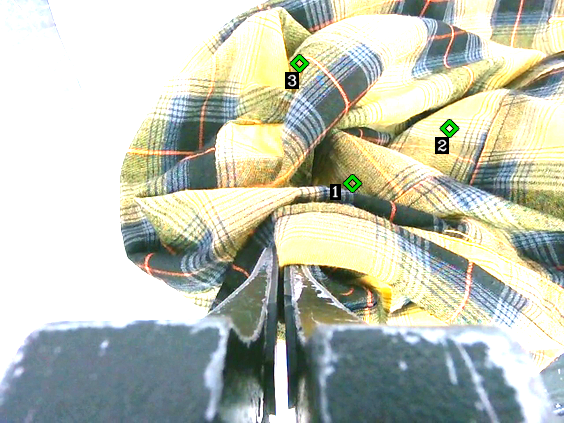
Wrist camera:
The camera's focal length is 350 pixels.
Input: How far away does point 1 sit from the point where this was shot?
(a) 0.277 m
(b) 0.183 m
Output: b
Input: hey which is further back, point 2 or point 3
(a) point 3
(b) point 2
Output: b
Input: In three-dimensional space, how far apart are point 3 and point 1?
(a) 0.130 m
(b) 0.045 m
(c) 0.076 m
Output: c
